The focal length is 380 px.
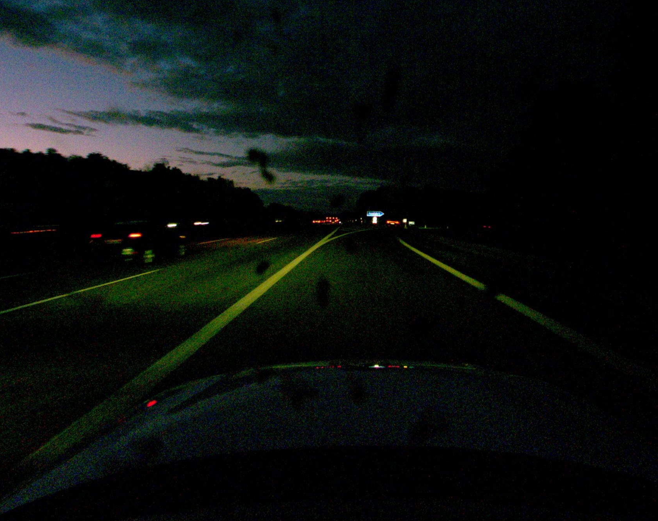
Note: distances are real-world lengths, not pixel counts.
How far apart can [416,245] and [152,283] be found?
13813mm

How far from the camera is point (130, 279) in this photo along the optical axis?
10031 millimetres

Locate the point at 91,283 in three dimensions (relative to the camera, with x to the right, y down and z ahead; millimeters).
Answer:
(-5600, 504, 9485)

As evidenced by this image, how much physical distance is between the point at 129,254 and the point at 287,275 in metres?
5.46

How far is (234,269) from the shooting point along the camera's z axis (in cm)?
1143

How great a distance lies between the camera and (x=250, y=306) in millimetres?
6635

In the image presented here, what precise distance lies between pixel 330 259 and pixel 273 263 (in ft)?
6.69

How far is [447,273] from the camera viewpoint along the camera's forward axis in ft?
32.9

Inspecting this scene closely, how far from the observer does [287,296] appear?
741 cm

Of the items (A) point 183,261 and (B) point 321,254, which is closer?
(A) point 183,261

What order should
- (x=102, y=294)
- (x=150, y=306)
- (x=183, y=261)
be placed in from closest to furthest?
(x=150, y=306), (x=102, y=294), (x=183, y=261)

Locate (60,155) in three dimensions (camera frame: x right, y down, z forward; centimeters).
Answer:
(-5615, -2193, 8119)

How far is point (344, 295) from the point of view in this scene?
7431 mm

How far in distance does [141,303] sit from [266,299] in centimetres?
217

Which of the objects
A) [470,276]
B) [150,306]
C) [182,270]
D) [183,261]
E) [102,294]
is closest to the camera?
[150,306]

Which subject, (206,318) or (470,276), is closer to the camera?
(206,318)

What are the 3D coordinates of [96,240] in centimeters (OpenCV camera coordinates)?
(-632, -58, 1078)

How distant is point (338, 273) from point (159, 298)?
437cm

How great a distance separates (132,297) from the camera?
768 cm

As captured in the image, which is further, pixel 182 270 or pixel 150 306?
pixel 182 270

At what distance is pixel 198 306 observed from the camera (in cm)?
691

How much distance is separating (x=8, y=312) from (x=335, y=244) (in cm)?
1560

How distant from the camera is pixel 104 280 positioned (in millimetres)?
9802
